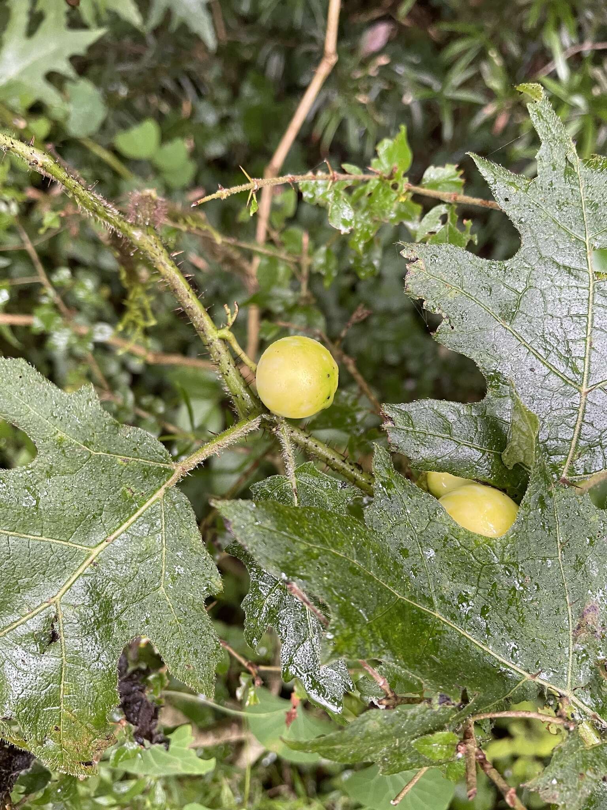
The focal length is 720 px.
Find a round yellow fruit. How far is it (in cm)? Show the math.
Position in the image: (296, 377)
Edges: (259, 397), (332, 358)
Size in pixels = sqrt((332 - 259)^2 + (397 - 358)^2) = 83 px
Physical size: about 2.9 cm
Depth = focal length * physical size / size in pixels = 720 * 2.9 / 83 = 25.2 cm
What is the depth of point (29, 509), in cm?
24.9
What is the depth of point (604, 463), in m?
0.25
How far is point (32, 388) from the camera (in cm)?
25.2
